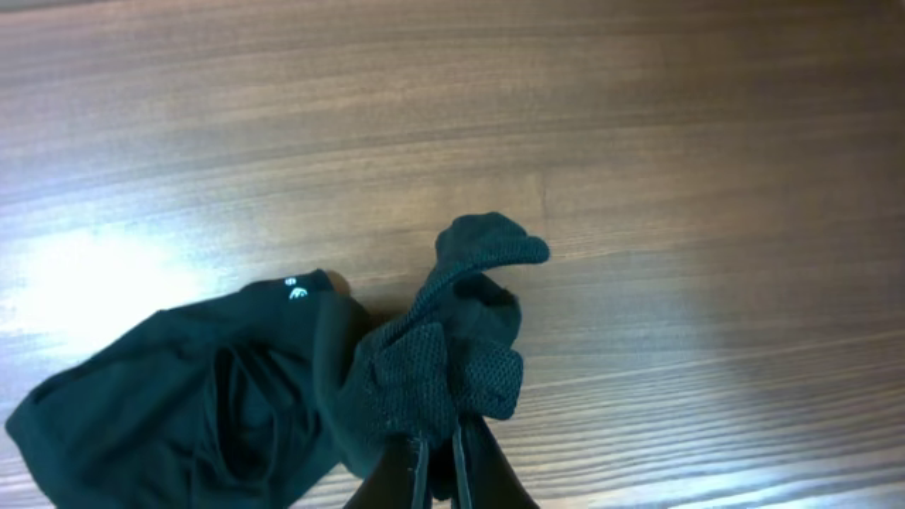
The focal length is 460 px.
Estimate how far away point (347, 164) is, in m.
0.498
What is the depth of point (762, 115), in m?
0.521
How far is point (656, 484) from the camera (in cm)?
43.5
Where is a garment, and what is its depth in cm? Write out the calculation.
Location: (249, 390)
Endpoints: (259, 282), (320, 476)
Size in pixels = sqrt((320 - 259)**2 + (476 - 282)**2) = 203 px
Real size ~ 19.6 cm
Distance = focal length * real size / size in pixels = 460 * 19.6 / 203 = 44.4 cm
